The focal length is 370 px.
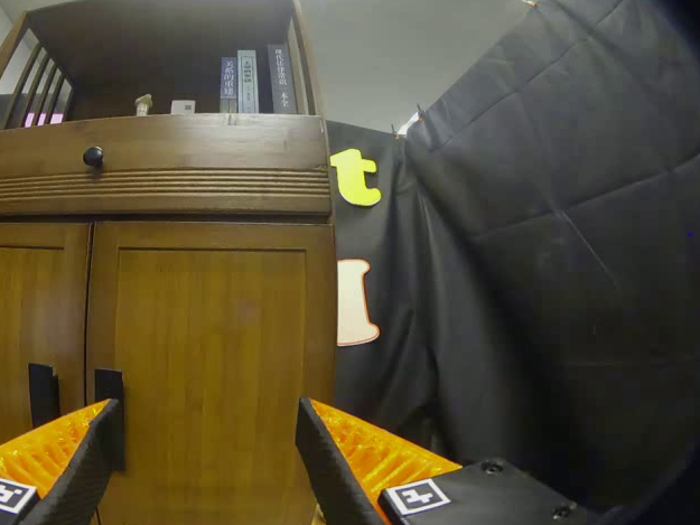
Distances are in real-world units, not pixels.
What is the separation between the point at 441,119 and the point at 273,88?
80.8 cm

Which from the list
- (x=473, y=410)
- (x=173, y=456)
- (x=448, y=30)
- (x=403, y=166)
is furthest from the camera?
(x=448, y=30)

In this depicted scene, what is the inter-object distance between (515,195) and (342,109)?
98.6 centimetres

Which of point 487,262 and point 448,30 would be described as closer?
point 487,262

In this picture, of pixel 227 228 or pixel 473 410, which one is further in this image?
pixel 473 410

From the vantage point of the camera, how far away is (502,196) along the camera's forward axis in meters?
0.93

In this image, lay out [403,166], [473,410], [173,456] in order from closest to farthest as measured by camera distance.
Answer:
[173,456], [473,410], [403,166]

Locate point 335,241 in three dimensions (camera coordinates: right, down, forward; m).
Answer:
(-0.016, -0.026, 0.399)

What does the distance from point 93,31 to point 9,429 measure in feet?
2.89

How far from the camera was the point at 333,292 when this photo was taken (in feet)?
1.27

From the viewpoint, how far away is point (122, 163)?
1.116 feet

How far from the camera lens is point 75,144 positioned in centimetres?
32.4

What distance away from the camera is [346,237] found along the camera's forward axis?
1246 mm

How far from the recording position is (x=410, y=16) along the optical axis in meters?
1.68

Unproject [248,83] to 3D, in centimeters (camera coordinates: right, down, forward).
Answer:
(-15.6, -36.6, 55.8)

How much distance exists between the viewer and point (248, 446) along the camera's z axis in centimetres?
34.2

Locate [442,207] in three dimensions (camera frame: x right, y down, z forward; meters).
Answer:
(0.324, -0.199, 1.189)

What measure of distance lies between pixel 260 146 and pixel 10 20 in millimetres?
2403

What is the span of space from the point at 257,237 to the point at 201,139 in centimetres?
15.6

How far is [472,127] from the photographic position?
3.389 ft

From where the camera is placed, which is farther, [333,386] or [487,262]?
[487,262]

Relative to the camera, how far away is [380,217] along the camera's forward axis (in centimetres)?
132.1

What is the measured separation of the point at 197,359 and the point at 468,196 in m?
0.96
